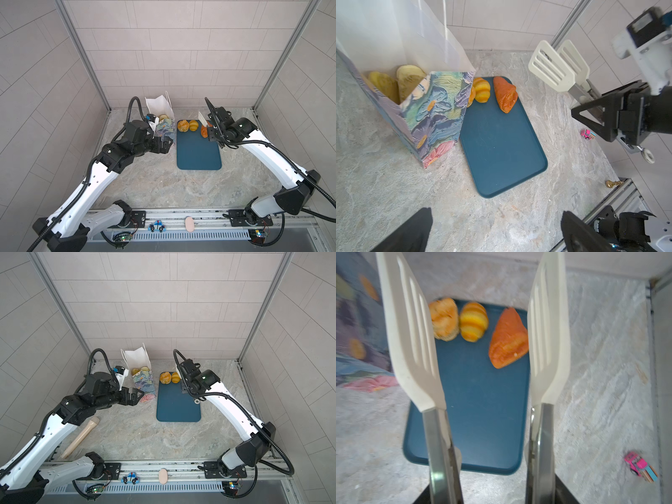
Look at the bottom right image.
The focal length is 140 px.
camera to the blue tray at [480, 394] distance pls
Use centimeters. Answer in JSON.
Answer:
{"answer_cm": 33.5}
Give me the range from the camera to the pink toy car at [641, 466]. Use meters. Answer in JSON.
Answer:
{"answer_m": 0.325}
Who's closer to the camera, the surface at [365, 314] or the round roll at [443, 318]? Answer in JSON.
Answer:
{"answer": "surface at [365, 314]"}
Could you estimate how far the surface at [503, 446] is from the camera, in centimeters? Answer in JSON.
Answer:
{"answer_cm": 32.0}
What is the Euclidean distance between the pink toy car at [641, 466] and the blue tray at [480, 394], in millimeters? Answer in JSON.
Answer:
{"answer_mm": 390}
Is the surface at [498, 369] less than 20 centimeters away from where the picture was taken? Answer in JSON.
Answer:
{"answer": false}
